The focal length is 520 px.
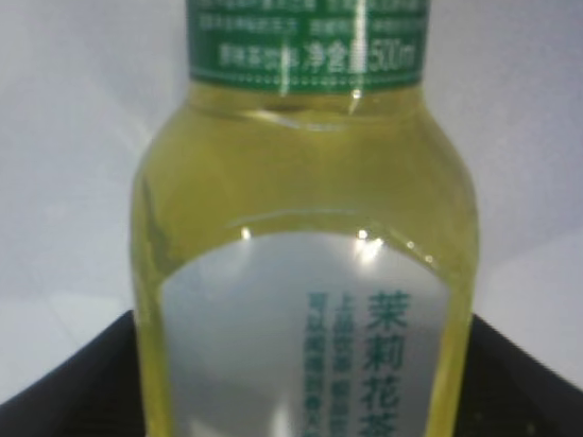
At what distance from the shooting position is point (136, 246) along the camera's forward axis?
138 millimetres

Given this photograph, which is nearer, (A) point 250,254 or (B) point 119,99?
(A) point 250,254

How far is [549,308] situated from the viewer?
5.82 inches

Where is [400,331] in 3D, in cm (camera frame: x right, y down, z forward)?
(1.6, 1.7, 7.8)

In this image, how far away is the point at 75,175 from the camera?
13.4cm

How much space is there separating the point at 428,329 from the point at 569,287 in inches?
3.37

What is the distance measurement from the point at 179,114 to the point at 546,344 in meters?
0.120

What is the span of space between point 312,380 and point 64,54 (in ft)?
0.310

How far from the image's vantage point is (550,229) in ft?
0.454

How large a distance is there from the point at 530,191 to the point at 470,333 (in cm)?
4.9

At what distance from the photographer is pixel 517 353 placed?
9.6cm

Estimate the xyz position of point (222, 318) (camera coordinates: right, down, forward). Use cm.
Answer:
(-1.0, 1.5, 7.7)

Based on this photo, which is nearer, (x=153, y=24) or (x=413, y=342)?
(x=413, y=342)

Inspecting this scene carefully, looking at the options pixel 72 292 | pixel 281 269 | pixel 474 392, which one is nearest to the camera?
pixel 281 269

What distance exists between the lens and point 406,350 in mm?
80

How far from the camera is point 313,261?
7.4 centimetres

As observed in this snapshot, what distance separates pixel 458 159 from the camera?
0.131 m

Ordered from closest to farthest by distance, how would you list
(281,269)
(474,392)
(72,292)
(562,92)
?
(281,269)
(474,392)
(562,92)
(72,292)

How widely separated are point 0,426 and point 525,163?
122mm

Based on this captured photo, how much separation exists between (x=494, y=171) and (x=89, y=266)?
11.0 cm

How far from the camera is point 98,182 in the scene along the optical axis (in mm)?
134

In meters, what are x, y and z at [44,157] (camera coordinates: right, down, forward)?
(-0.062, -0.015, 0.132)
